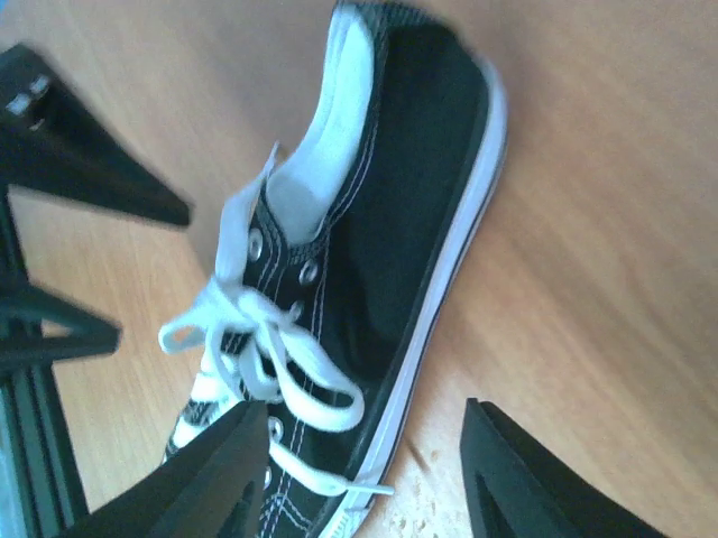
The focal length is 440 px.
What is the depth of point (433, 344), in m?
0.176
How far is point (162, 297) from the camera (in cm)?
26.5
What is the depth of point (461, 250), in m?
0.159
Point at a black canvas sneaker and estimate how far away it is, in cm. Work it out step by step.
Position in the image: (344, 241)
Edge pixels: (220, 233), (439, 307)
Size in the image = √((439 − 220)² + (307 − 233)²) = 231 px
Real size ≈ 8.1 cm
Depth = focal length × real size / size in the image = 440 × 8.1 / 231 = 15.4 cm
